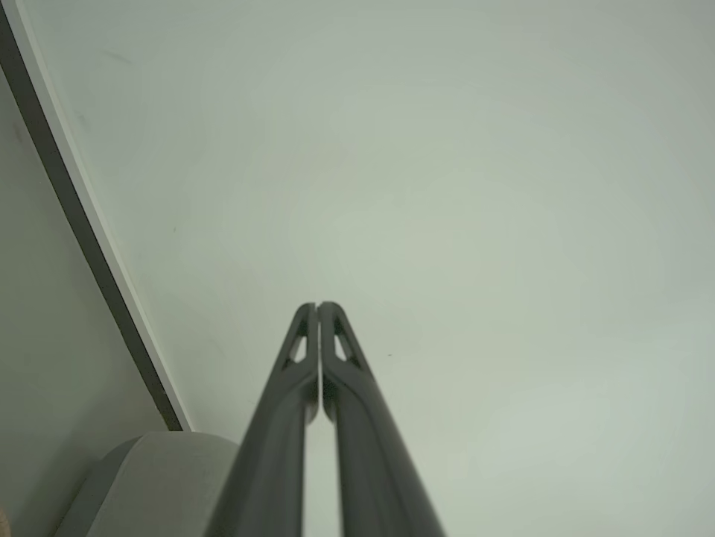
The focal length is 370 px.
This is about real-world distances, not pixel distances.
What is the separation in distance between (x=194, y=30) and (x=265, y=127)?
0.526 feet

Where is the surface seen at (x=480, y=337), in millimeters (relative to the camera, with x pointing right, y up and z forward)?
(259, -147, 799)

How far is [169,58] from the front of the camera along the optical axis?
50.5 cm

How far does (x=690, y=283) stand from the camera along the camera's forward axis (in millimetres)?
749

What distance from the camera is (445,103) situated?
571mm

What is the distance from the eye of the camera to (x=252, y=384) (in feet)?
2.765

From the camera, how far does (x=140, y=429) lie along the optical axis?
78.7cm

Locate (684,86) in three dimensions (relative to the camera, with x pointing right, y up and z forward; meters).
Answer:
(0.482, 0.269, 0.579)

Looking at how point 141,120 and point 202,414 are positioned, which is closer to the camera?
point 141,120

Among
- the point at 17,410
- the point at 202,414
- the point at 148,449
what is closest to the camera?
the point at 17,410

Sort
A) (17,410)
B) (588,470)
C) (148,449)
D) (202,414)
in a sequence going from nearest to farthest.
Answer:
1. (17,410)
2. (148,449)
3. (202,414)
4. (588,470)

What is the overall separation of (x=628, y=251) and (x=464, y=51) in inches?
18.66

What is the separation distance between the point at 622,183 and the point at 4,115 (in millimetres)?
1001

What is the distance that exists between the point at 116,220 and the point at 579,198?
817mm

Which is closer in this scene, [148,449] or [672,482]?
[148,449]

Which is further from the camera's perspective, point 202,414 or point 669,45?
point 202,414

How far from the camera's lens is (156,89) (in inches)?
20.62

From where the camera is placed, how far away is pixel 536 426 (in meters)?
0.952

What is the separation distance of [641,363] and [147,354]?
1115 mm

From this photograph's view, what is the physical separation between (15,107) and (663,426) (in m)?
1.556

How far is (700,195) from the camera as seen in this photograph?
2.178 ft

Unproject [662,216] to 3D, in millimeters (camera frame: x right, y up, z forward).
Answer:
(527, 89, 681)

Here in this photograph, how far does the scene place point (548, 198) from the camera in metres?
0.656
